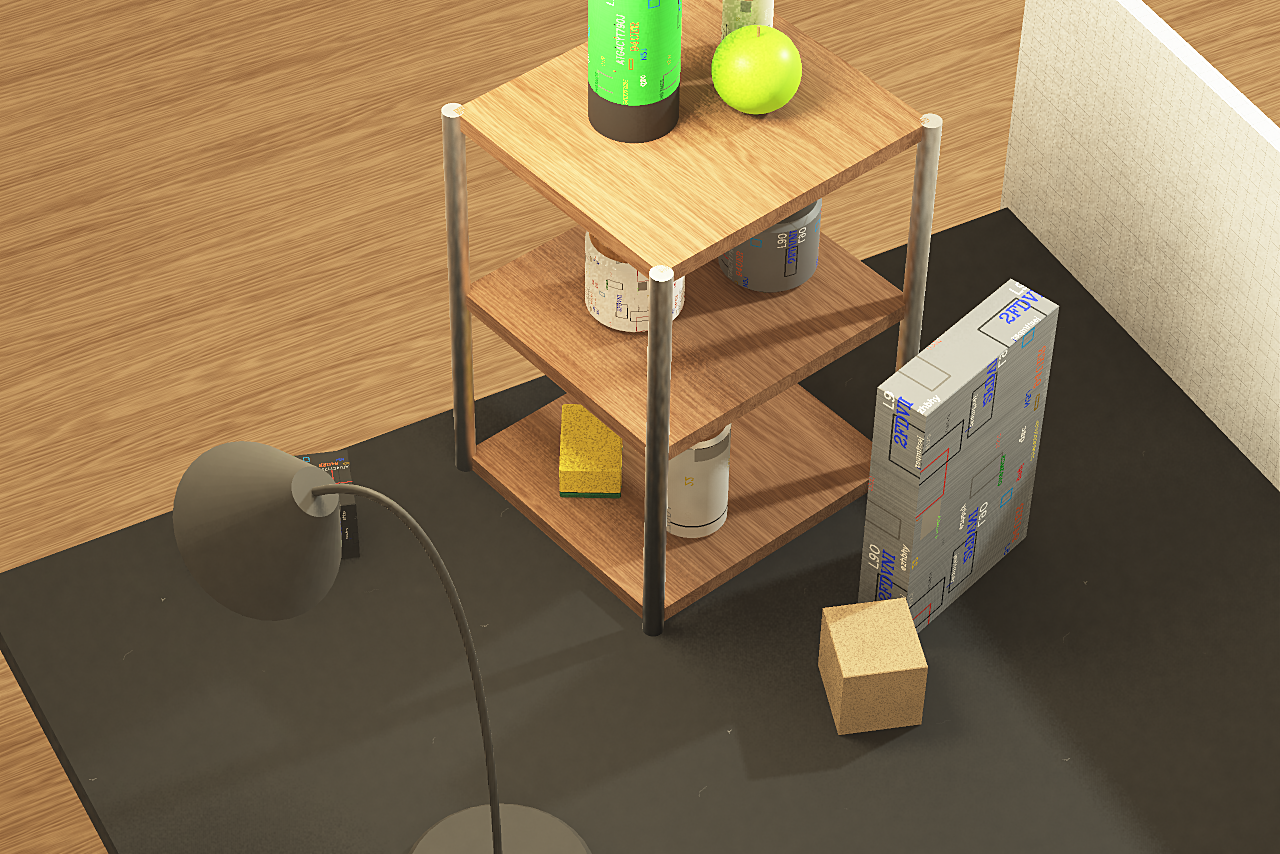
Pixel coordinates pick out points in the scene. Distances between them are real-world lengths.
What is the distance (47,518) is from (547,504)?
126.4cm

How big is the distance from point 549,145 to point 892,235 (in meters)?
1.801

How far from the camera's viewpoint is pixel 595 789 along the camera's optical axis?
2.641 m

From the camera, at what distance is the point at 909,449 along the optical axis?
2597mm

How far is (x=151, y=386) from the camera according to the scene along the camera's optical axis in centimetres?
410.5

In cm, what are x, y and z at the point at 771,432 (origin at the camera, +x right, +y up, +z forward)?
(12.2, -0.5, 292.4)

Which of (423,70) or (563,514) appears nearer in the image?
(563,514)

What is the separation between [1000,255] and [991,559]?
42.9 centimetres

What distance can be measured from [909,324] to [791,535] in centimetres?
22.7

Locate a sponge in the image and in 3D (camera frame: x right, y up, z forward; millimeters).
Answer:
(588, 456), at (-47, -27, 2846)

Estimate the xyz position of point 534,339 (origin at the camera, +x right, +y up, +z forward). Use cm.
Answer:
(-9.1, 7.6, 271.6)

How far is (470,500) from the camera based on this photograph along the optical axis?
9.449 ft

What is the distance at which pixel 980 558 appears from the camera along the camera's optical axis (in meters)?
2.796

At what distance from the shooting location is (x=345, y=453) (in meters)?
2.823

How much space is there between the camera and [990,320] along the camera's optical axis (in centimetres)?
264.1

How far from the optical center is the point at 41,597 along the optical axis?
2.788 meters

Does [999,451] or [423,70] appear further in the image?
[423,70]

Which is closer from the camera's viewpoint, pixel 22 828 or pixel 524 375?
pixel 22 828
